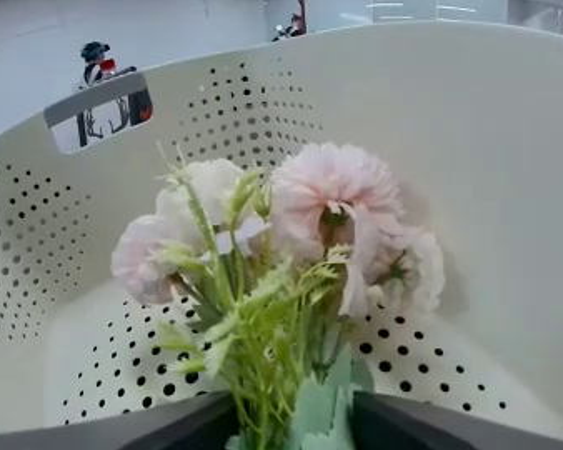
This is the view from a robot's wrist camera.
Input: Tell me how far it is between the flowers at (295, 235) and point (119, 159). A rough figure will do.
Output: Around 15cm, point to point.
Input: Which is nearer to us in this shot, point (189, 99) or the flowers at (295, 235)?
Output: Going with the flowers at (295, 235).
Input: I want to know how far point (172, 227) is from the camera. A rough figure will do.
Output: Around 10cm.
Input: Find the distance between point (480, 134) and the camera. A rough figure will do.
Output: About 8cm from the camera.
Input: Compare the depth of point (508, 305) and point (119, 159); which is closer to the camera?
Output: Going with point (508, 305).
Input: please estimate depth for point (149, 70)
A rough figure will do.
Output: Approximately 16cm.
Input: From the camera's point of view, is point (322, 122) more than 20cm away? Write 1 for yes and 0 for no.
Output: 0
